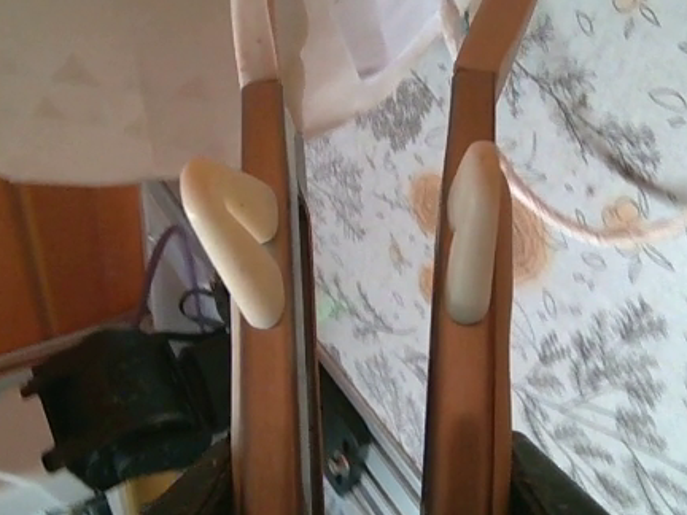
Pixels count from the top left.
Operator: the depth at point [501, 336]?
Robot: Approximately 77 mm
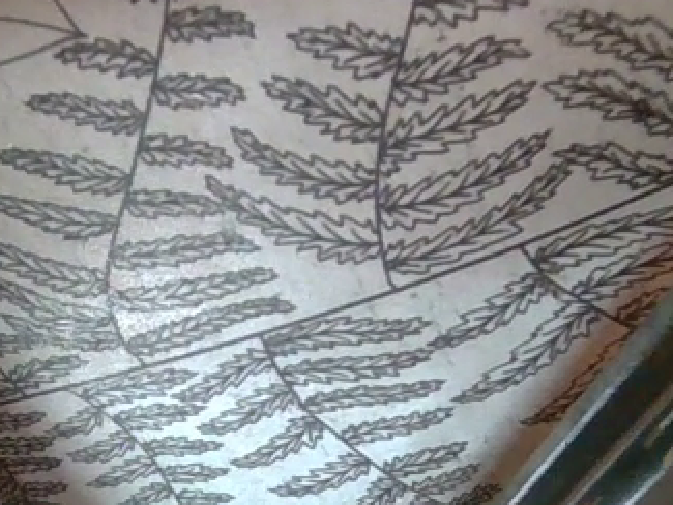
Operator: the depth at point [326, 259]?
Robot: Approximately 70 mm
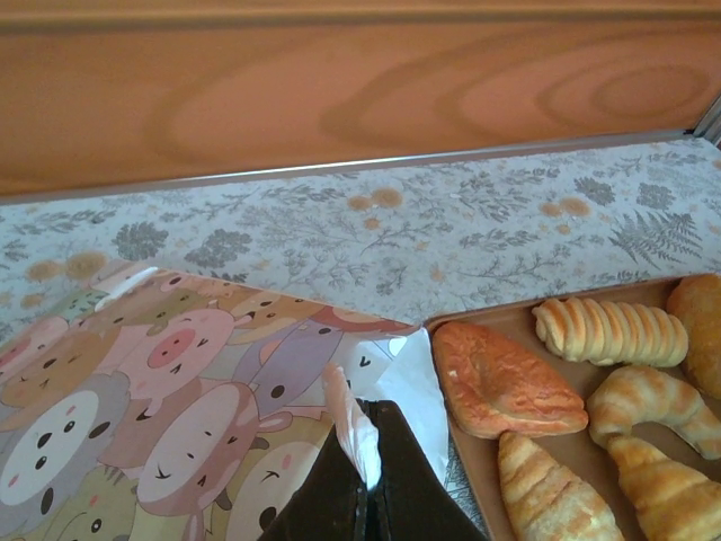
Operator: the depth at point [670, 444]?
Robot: Approximately 386 mm
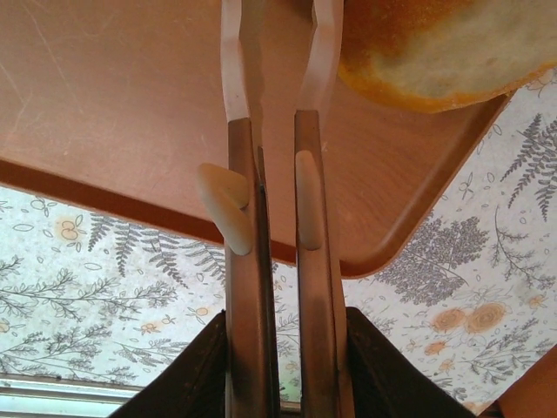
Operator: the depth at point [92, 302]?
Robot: Approximately 233 mm
